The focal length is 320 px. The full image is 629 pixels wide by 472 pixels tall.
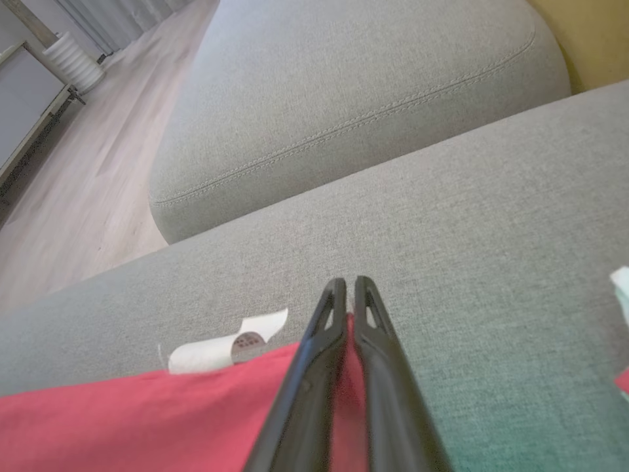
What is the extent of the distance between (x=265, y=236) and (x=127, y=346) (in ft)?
0.410

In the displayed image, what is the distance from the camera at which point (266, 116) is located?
399mm

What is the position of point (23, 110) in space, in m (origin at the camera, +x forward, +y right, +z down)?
(2.138, -1.783, -0.769)

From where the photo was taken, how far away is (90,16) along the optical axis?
10.059 ft

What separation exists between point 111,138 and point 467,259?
6.862ft

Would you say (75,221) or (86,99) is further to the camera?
(86,99)

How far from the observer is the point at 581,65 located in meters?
0.311

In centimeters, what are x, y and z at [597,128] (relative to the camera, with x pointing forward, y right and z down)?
(18.2, 17.2, -6.7)

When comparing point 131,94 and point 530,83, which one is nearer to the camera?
point 530,83

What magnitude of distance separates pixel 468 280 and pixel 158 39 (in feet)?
10.669

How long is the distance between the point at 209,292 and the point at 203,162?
0.238 metres

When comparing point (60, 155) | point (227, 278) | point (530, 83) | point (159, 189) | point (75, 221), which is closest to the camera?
point (227, 278)

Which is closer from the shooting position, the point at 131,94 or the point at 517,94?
the point at 517,94

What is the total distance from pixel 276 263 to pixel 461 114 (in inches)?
9.69

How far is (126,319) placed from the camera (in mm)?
260

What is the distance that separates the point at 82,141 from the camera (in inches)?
80.24

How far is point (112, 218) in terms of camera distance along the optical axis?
4.196ft

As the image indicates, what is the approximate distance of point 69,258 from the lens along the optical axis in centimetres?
126.2

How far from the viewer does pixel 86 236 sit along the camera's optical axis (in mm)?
1293

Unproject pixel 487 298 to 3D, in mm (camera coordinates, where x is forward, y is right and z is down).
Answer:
(142, 81, 29)

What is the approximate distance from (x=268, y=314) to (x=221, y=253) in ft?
0.305

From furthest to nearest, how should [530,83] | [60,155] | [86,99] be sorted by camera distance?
1. [86,99]
2. [60,155]
3. [530,83]

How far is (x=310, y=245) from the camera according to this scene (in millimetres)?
219
